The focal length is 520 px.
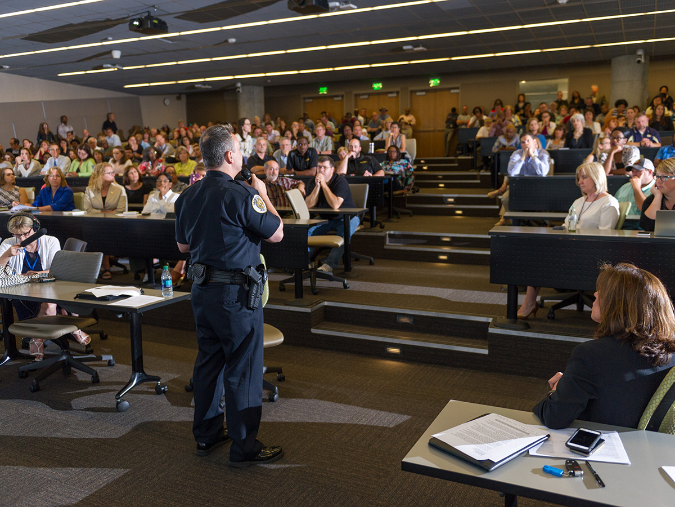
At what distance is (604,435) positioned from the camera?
58.2 inches

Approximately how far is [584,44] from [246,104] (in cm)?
1055

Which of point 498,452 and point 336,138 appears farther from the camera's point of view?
point 336,138

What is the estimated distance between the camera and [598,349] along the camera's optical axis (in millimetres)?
1547

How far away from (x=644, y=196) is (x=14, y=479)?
15.7 feet

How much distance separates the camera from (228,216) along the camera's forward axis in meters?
2.40

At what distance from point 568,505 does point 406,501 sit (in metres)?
1.16

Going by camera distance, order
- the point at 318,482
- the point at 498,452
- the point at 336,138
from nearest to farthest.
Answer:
the point at 498,452 → the point at 318,482 → the point at 336,138

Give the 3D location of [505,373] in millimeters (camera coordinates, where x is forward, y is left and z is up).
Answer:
(3681, -1193, -849)

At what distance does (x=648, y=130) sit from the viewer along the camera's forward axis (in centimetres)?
707

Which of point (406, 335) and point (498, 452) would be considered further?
point (406, 335)

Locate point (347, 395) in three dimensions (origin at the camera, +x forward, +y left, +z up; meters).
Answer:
(3.38, -0.06, -0.92)

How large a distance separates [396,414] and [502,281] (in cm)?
127

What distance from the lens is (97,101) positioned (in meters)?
16.9

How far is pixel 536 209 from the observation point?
572 centimetres

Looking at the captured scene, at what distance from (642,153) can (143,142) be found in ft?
32.8

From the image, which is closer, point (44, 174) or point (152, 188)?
point (152, 188)

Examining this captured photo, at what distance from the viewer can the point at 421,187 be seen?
375 inches

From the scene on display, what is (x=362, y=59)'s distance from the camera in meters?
13.0

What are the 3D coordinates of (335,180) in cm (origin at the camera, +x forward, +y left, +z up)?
(562, 2, 79)

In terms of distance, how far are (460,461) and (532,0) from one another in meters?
8.37

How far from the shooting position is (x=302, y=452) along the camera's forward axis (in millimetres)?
2697

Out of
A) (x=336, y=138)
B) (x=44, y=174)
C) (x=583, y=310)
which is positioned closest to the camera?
(x=583, y=310)
